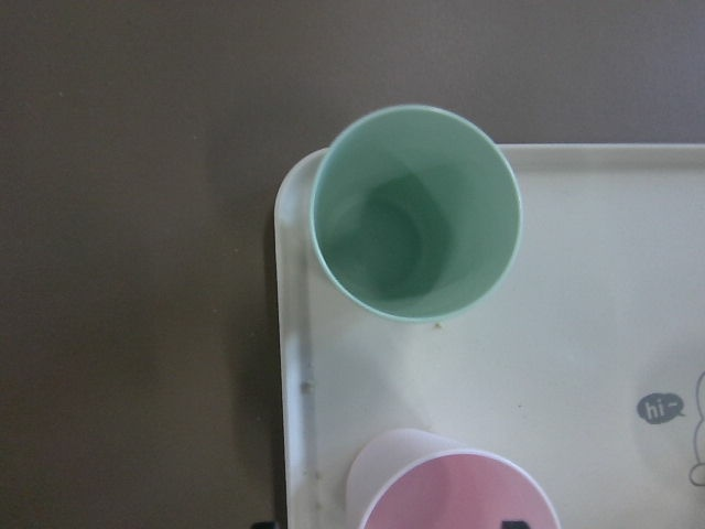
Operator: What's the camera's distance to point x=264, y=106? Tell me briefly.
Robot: Somewhere near 26.1 centimetres.
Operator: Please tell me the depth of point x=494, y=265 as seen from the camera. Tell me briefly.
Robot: 20.0 centimetres.
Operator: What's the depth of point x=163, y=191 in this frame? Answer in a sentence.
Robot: Its depth is about 25.0 centimetres.
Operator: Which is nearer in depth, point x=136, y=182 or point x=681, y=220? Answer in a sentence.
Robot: The closer one is point x=136, y=182.
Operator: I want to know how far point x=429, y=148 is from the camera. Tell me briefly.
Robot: 20.9 centimetres from the camera.
